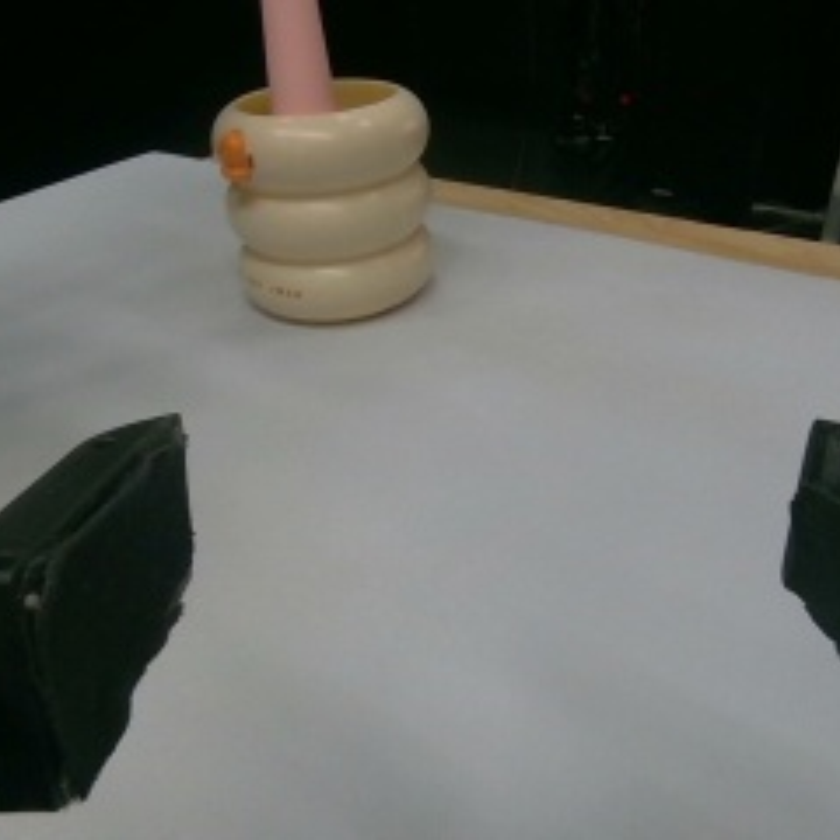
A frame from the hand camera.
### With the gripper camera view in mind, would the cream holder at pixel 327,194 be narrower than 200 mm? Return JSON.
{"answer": true}

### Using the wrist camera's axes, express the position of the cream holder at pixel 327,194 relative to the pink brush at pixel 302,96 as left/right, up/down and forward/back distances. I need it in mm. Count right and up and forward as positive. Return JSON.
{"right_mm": 13, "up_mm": -49, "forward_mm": -11}

